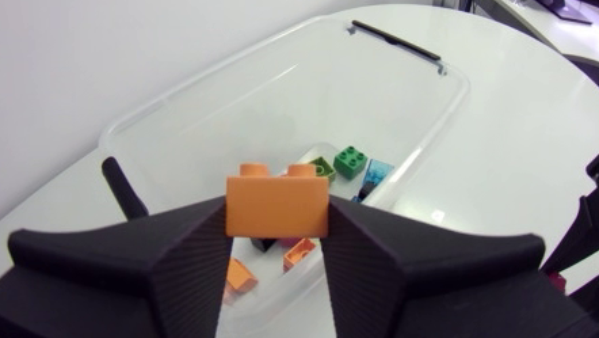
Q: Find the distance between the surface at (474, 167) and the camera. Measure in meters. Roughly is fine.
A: 0.40 meters.
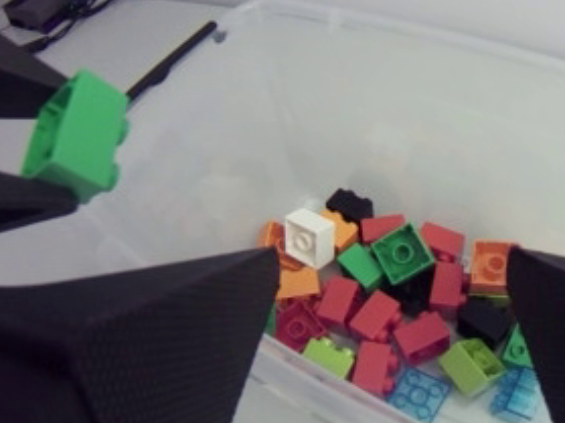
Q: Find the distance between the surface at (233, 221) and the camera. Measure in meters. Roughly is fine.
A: 0.34 meters.
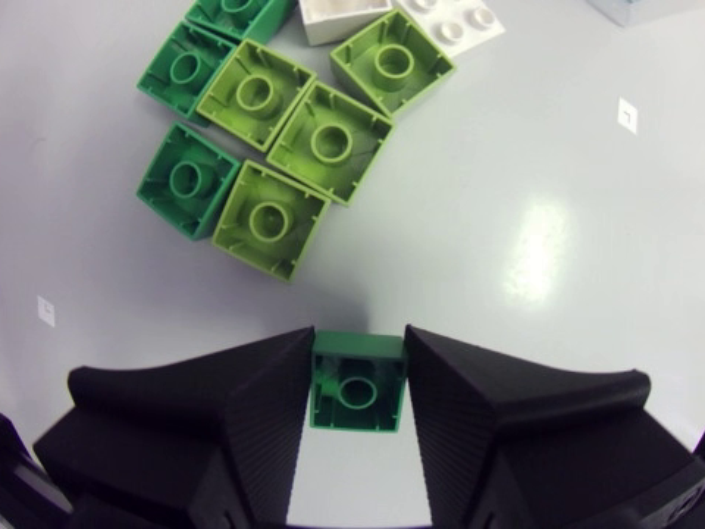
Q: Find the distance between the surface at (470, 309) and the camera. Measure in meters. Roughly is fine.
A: 0.13 meters.
